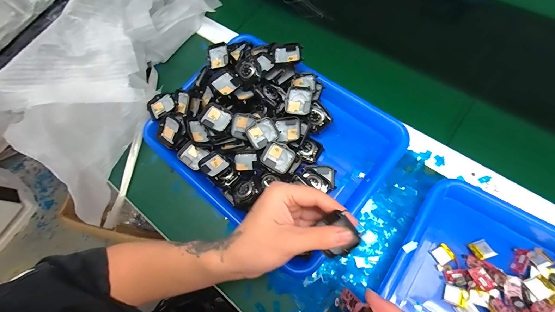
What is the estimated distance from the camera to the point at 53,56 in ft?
1.10

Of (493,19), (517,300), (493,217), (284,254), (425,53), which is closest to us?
(284,254)

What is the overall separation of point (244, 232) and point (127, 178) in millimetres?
258

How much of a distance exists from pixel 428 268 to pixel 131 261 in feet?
1.17

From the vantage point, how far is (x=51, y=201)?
4.018 ft

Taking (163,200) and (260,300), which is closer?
(260,300)

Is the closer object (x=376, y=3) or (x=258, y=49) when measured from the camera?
(x=258, y=49)

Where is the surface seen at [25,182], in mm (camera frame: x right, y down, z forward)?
(-1240, 133, 1259)

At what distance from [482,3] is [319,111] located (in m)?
0.84

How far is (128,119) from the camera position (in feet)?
1.29

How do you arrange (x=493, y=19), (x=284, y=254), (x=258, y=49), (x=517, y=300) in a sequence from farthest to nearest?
(x=493, y=19) → (x=258, y=49) → (x=517, y=300) → (x=284, y=254)

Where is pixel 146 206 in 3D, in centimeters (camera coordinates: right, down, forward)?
(-21.0, 8.2, 41.1)

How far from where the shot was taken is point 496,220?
0.32 m

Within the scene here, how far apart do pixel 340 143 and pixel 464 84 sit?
869 mm

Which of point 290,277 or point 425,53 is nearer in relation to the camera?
point 290,277

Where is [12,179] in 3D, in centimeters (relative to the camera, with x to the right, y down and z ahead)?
(-126.7, 11.1, 122.4)

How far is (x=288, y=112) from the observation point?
0.38 m

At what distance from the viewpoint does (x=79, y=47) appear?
340mm

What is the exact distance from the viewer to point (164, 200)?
1.349ft

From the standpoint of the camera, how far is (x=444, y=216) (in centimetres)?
32.6

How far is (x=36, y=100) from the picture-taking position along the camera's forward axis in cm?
31.9

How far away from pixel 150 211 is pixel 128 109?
164 millimetres

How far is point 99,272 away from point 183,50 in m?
0.39
